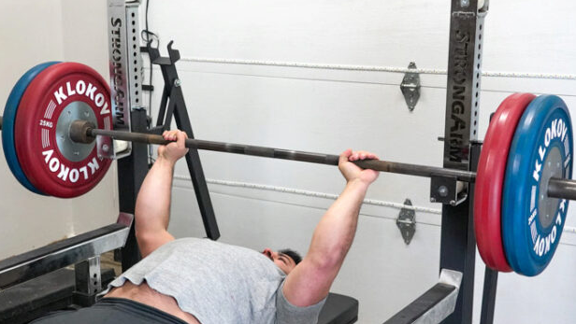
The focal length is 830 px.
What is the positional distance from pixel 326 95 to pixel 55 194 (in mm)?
1144

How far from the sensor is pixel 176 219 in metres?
3.76

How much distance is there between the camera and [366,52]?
10.3 feet

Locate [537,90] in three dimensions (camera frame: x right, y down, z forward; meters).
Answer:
(0.85, -0.24, 2.85)

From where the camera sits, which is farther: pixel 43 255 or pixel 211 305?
pixel 43 255

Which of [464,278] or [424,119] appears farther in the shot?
[424,119]

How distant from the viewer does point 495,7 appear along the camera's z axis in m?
2.88

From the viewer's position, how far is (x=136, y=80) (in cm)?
266

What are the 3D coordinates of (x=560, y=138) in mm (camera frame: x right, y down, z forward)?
(657, -56, 2019)

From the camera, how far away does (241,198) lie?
3.56 m

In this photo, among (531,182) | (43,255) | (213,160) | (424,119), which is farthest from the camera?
(213,160)

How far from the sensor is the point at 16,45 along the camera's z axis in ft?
12.5

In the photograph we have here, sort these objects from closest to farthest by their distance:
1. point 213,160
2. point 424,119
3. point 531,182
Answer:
point 531,182 → point 424,119 → point 213,160

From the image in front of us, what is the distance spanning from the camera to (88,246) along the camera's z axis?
2.57 m

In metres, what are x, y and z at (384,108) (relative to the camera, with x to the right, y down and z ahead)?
(0.36, -0.20, 3.12)

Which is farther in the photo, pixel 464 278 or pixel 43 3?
pixel 43 3

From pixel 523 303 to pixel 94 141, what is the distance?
64.3 inches

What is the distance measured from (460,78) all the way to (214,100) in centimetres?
167

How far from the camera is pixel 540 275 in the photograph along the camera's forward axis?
2.96 meters

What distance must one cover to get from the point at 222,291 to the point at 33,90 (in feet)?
3.14

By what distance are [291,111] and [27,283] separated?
128cm

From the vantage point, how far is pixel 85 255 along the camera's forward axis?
8.43 ft

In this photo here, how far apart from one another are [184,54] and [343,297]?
56.1 inches
